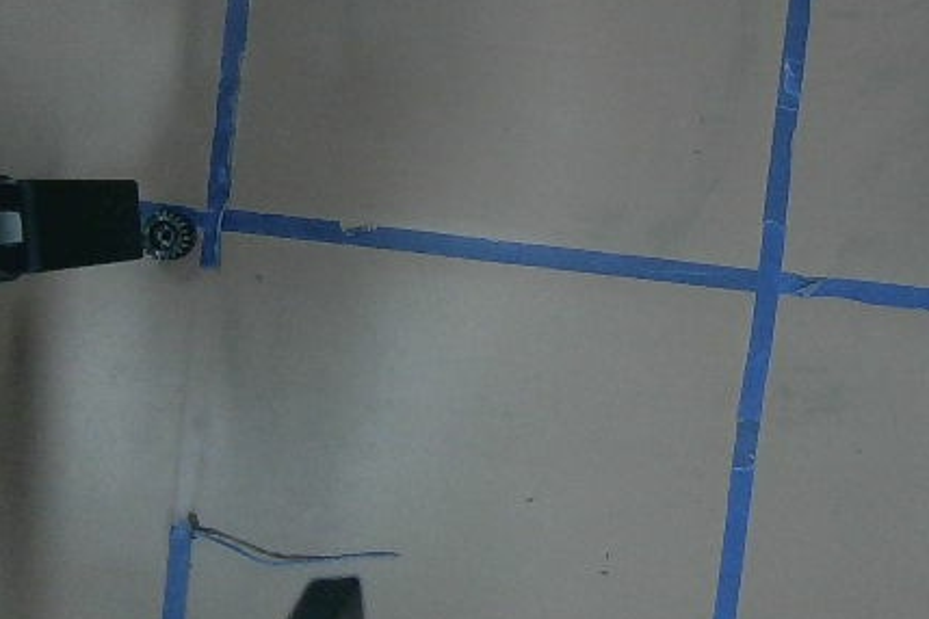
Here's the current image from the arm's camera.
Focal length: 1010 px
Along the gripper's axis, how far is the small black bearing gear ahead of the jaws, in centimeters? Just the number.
28.9

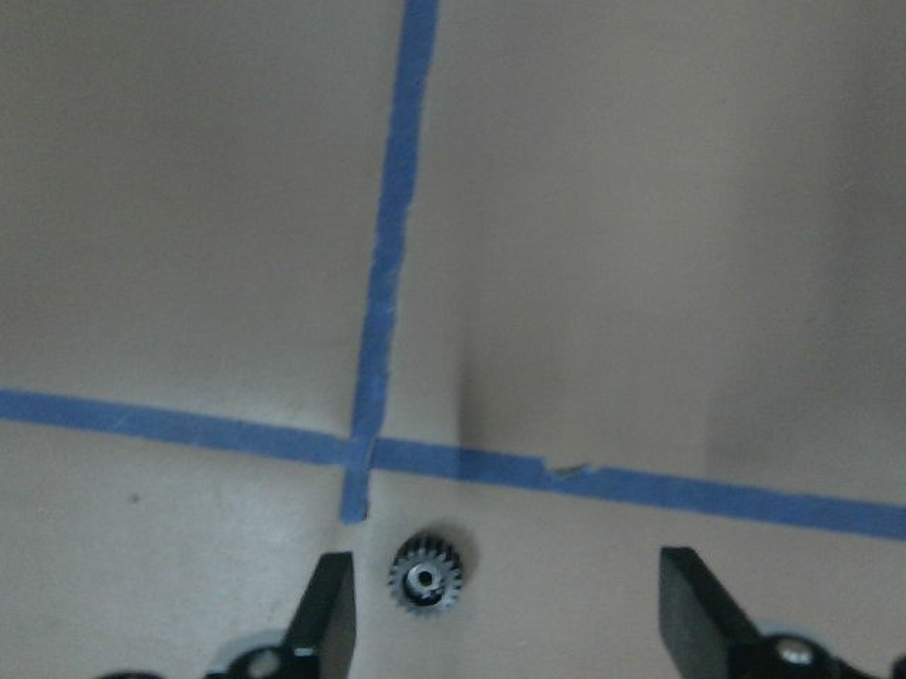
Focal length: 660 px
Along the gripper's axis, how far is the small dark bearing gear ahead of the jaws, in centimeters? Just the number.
3.9

